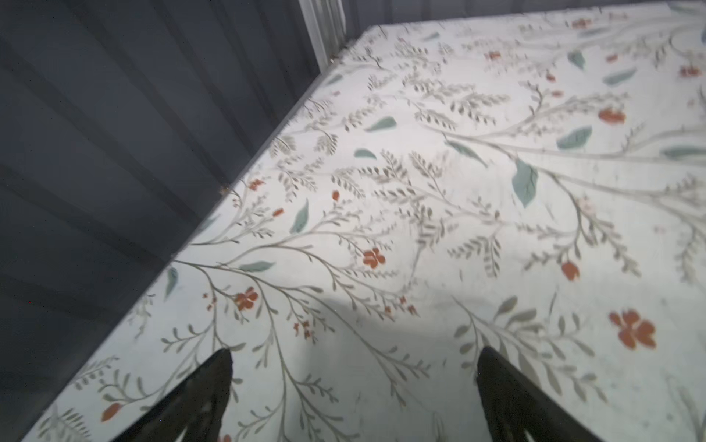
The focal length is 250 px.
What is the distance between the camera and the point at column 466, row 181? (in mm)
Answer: 182mm
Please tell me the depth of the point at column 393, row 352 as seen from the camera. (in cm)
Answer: 13.2cm
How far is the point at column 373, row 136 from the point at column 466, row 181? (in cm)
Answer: 9.7cm
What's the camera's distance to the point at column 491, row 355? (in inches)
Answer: 3.4in
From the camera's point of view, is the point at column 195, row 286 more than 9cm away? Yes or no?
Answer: yes
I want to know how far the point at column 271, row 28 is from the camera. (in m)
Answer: 0.333m
